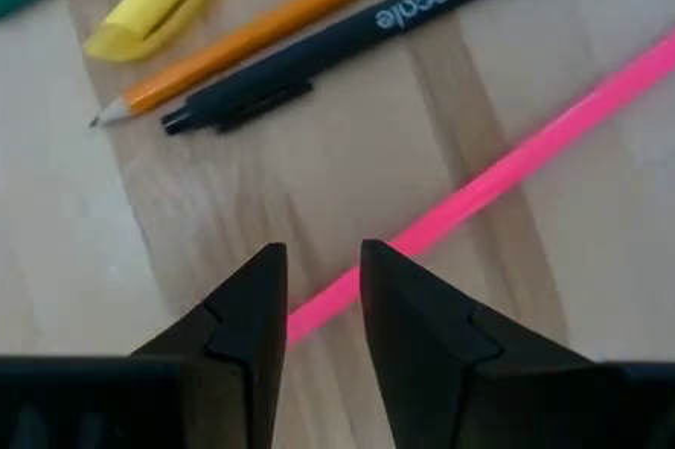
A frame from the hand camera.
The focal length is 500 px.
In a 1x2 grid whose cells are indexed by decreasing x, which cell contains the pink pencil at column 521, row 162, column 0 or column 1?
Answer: Column 0.
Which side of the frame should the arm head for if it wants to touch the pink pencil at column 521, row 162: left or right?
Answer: Right.
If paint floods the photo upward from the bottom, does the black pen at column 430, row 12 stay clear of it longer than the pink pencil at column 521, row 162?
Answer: Yes.
